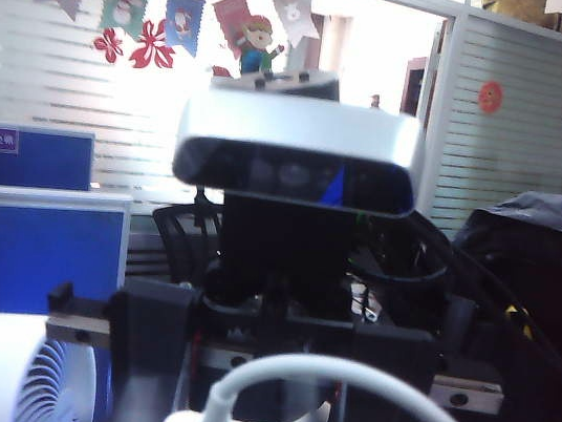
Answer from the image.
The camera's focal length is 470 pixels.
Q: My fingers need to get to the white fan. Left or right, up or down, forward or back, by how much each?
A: Roughly 0.230 m left, 0.277 m down and 0.223 m forward.
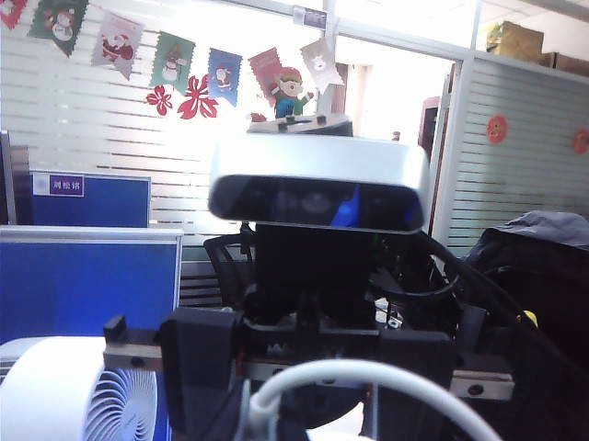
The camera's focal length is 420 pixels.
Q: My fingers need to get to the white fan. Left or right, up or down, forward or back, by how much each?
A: Roughly 0.235 m left, 0.276 m down and 0.215 m forward.
